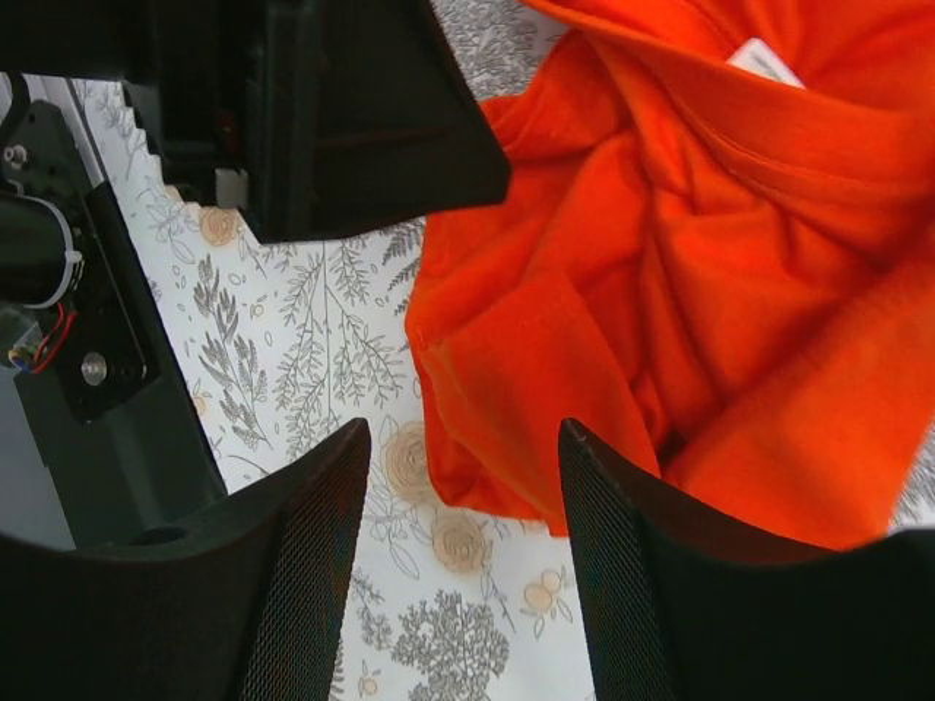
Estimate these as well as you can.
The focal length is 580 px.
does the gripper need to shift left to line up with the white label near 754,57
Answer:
No.
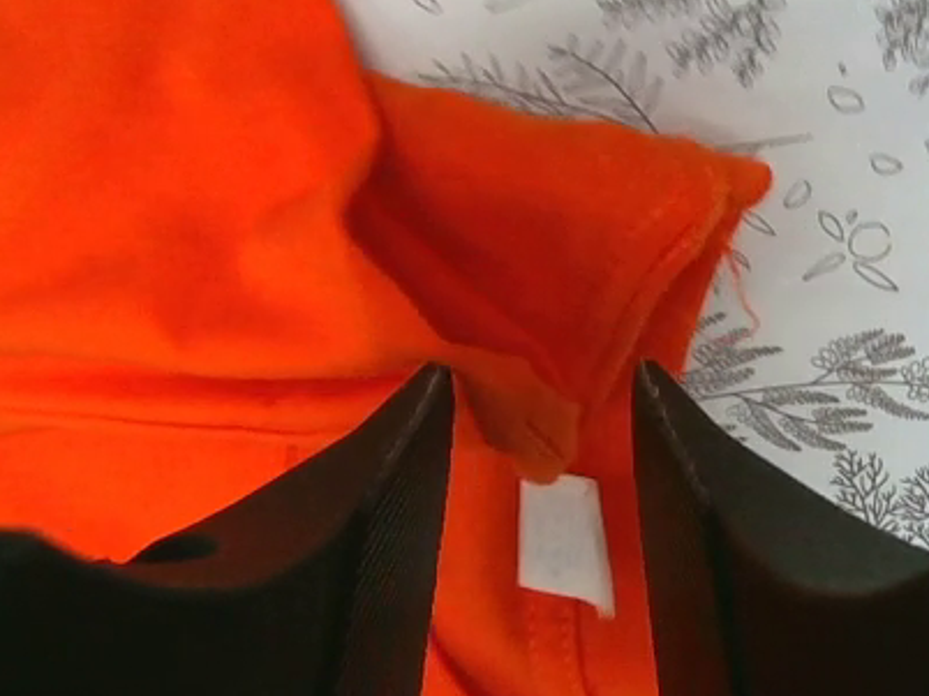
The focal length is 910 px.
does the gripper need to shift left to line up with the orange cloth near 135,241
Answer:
Yes.
